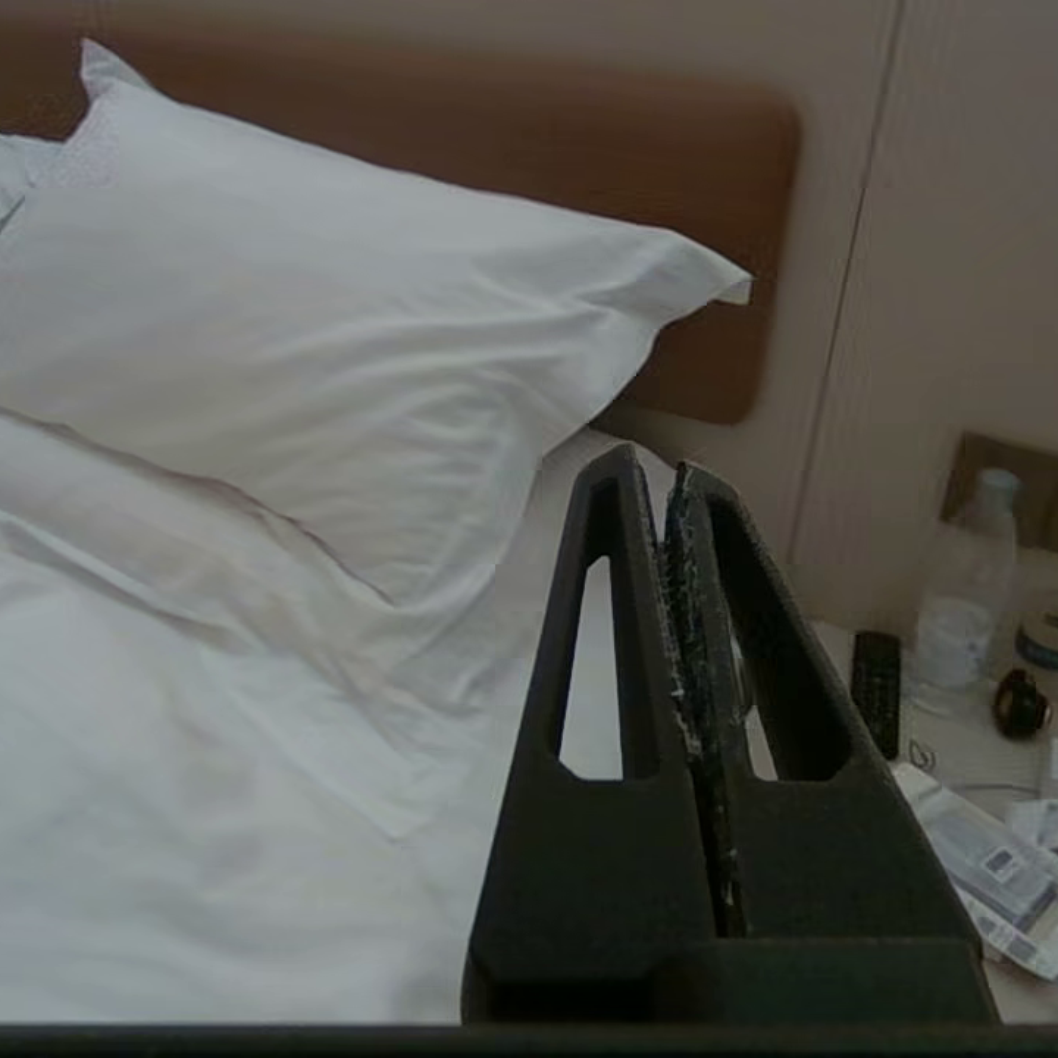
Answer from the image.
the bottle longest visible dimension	22 cm
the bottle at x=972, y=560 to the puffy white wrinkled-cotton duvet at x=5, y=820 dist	71 cm
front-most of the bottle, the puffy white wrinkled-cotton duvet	The puffy white wrinkled-cotton duvet
